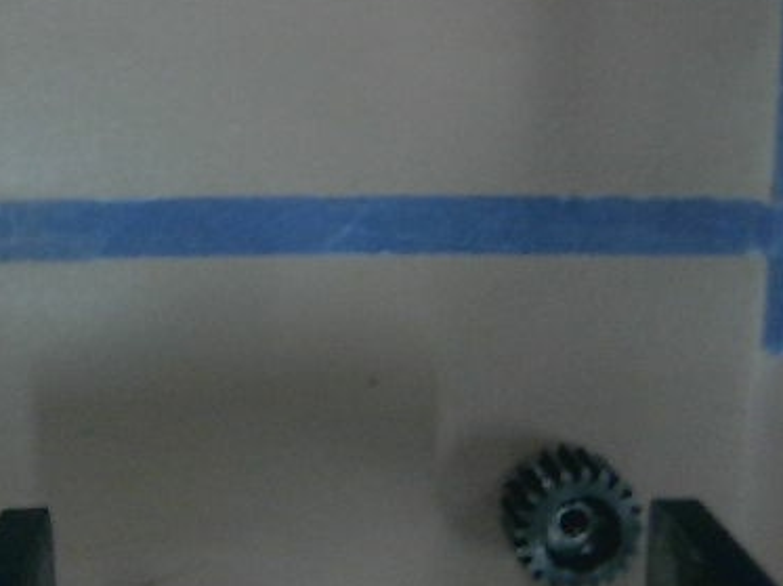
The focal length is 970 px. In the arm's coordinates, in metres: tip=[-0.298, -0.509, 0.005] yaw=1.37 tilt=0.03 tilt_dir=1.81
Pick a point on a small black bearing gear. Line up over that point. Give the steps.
Small black bearing gear: pixel (572, 515)
Going straight down, the gripper lands at: (338, 501)
Error right in the picture ≈ 0.040 m
Error up in the picture ≈ -0.003 m
Picture right, in the arm's axes = (cos(yaw), sin(yaw)) = (cos(1.37), sin(1.37)) = (0.199, 0.980)
Picture up, in the arm's axes = (-sin(yaw), cos(yaw)) = (-0.980, 0.199)
Move = error right · picture right + error up · picture up = 0.040 · (0.199, 0.980) + (-0.003) · (-0.980, 0.199) = (0.011, 0.039) m
Target = tip + move = (-0.298, -0.509) + (0.011, 0.039) = (-0.287, -0.470) m
Length of the move = √(0.011² + 0.039²) = 0.041 m
Lined up to begin with (within 0.02 m)? 0.041 ≥ 0.02, so no
